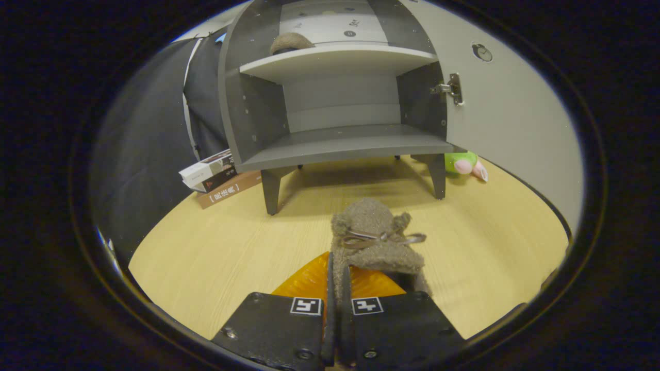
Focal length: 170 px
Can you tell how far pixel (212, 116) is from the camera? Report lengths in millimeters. 597 millimeters.
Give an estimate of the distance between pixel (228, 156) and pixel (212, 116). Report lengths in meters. 0.460 meters.
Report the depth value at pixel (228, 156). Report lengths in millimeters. 433 millimeters.
